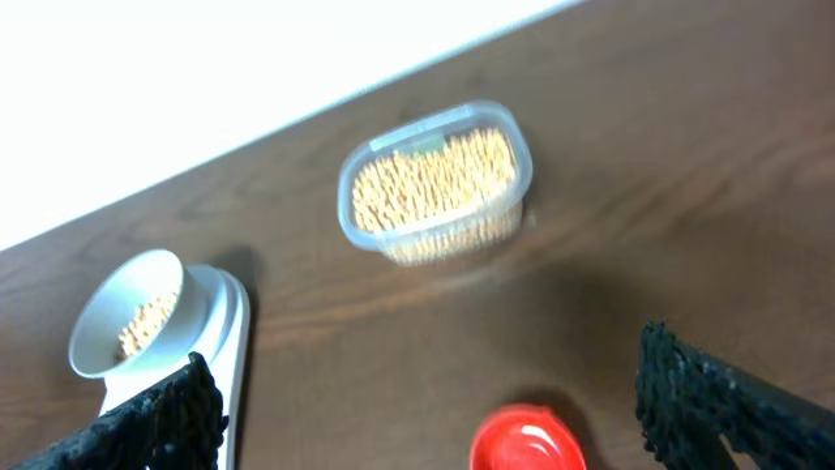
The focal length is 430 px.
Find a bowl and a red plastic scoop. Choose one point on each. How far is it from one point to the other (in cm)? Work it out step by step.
Bowl: pixel (151, 276), depth ≈ 42.1 cm
Red plastic scoop: pixel (523, 441), depth ≈ 25.3 cm
Difference across the image ≈ 33.8 cm
Depth difference = 42.1 - 25.3 = 16.8 cm
Distance = sqrt(difference across the image^2 + depth difference^2) = sqrt(33.8^2 + 16.8^2) = 37.7 cm
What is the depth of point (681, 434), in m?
0.073
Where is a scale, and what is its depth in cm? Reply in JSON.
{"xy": [222, 341], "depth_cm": 38.5}
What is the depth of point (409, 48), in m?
0.554
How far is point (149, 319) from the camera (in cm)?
40.8
